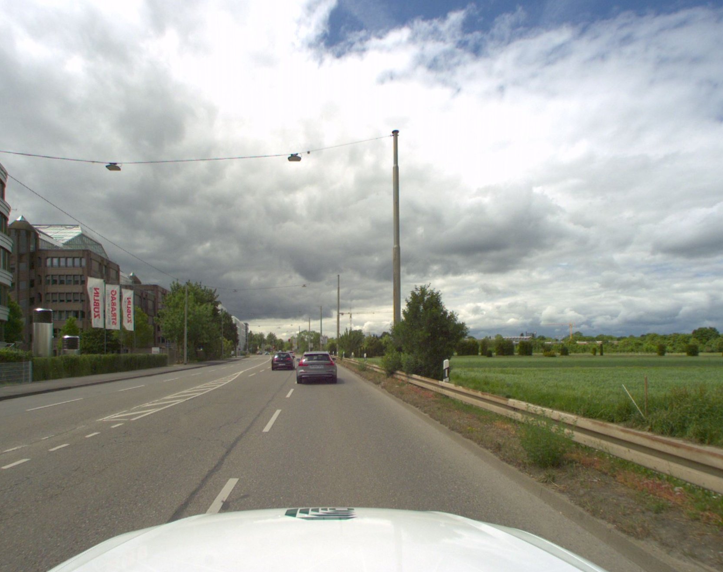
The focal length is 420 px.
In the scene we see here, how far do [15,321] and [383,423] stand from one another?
57.2 m

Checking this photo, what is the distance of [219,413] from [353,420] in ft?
11.8

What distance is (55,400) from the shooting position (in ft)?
44.1

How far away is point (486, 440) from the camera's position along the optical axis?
6.02 m

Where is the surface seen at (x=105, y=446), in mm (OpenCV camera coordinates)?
(-4210, 2560, 6251)

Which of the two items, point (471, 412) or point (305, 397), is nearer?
point (471, 412)

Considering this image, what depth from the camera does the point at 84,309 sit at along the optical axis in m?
66.7

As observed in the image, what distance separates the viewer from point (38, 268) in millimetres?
66548

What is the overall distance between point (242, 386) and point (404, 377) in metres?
7.14

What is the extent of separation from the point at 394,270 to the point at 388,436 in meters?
11.4

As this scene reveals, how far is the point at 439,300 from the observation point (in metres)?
14.3

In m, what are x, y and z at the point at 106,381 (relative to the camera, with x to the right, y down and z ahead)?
(-14.55, 5.29, 22.15)

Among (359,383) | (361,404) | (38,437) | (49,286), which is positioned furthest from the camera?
(49,286)

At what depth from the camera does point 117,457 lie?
218 inches

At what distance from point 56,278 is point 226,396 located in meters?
71.4

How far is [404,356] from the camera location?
14768 millimetres

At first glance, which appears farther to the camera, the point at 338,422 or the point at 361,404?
the point at 361,404

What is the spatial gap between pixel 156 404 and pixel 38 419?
10.0 feet

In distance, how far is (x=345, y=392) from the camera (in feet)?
48.3

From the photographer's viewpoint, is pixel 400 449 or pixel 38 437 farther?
pixel 38 437

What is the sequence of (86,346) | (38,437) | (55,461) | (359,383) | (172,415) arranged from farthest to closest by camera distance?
(86,346) → (359,383) → (172,415) → (38,437) → (55,461)

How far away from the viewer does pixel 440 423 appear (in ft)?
25.7

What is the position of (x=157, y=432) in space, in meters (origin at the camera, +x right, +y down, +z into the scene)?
(-4.01, 2.79, 7.60)
